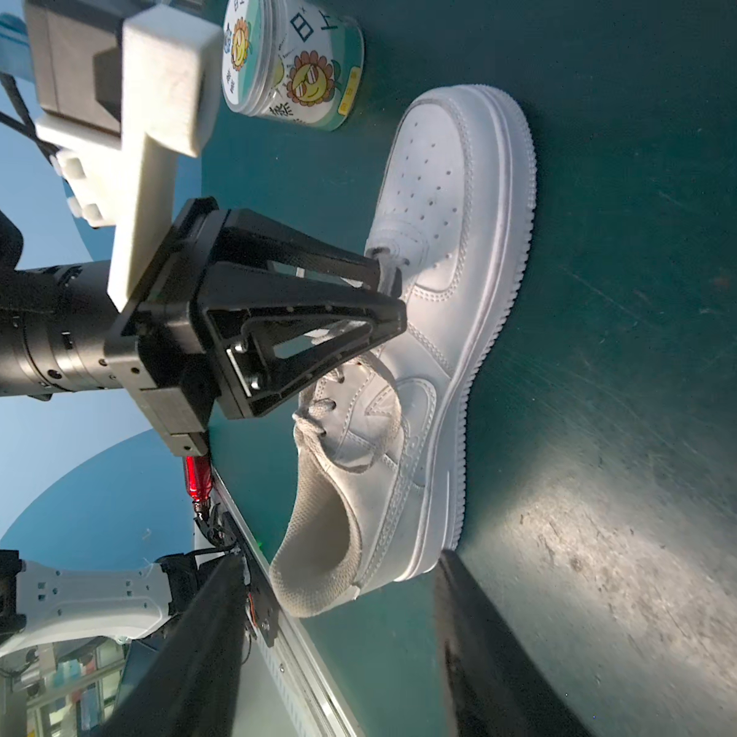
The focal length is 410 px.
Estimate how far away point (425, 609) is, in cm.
29.8
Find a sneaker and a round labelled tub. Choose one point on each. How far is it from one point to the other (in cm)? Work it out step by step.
Sneaker: pixel (440, 320), depth ≈ 20.2 cm
Round labelled tub: pixel (289, 63), depth ≈ 28.6 cm
Difference across the image ≈ 18.8 cm
Depth difference = 28.6 - 20.2 = 8.4 cm
Straight-line distance = sqrt(difference across the image^2 + depth difference^2) = sqrt(18.8^2 + 8.4^2) = 20.6 cm
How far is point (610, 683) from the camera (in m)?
0.197
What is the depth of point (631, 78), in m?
0.172
